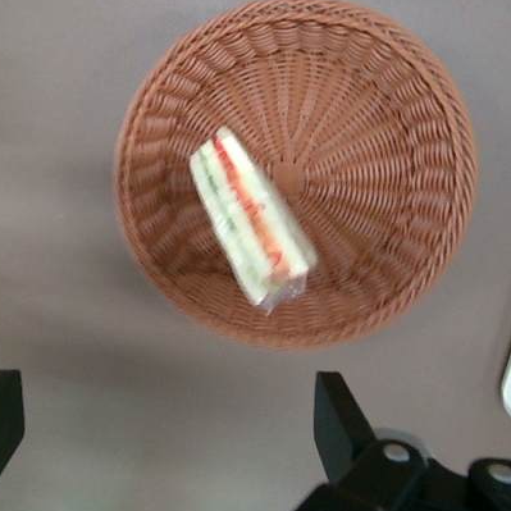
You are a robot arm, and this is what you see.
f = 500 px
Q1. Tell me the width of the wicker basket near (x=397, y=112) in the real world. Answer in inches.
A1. around 11.4 inches

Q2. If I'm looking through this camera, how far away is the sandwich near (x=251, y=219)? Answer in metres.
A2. around 0.373 metres

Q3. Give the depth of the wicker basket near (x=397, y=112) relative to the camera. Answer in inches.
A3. around 16.7 inches

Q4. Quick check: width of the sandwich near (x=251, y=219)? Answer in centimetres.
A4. around 5.6 centimetres

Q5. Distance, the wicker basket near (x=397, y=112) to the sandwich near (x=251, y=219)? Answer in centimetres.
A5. around 16.7 centimetres

